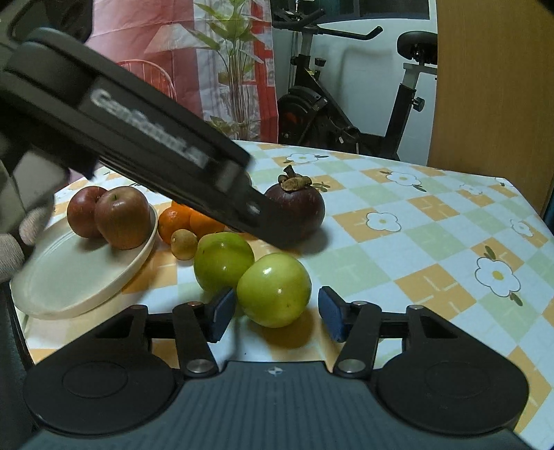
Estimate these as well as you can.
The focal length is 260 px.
i need the depth for the checked floral tablecloth seen at column 415, row 242
Use cm. No need to be exact. Approximately 23 centimeters.
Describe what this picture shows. A black robotic gripper reaches over a table with a checked floral cloth, where several fruits sit on and beside a pale plate, with an exercise bike in the background.
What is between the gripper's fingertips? A round green fruit
depth from camera for the dark purple mangosteen seen at column 297, row 208
Use cm. No need to be exact. Its depth is about 22 centimeters.
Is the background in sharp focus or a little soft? The background looks a little soft, but its objects are still easy to recognise.
I need the actual distance from the checked floral tablecloth seen at column 415, row 242 to the dark purple mangosteen seen at column 297, row 208, not the on-screen one. Use cm. No need to be exact. 13 centimeters or so.
